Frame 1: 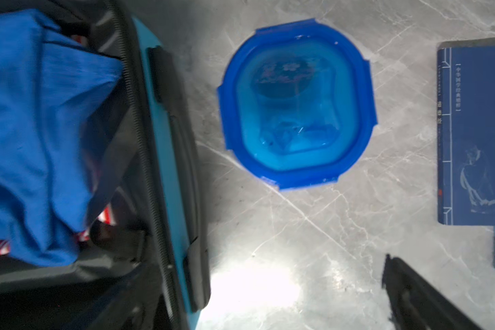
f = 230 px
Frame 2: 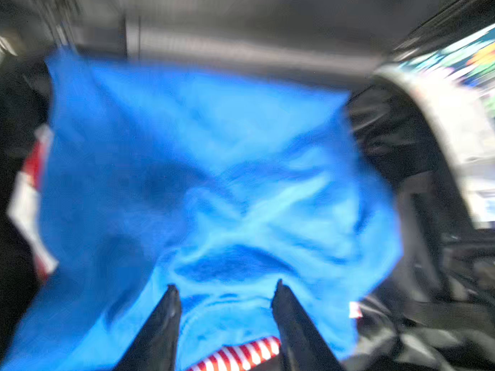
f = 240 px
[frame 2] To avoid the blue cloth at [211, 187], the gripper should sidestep right.
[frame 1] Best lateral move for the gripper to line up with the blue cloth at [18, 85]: left.
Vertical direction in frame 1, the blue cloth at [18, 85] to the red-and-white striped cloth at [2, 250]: down.
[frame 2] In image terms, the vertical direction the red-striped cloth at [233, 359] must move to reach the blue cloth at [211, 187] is up.
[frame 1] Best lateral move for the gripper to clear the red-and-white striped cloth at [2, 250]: right.
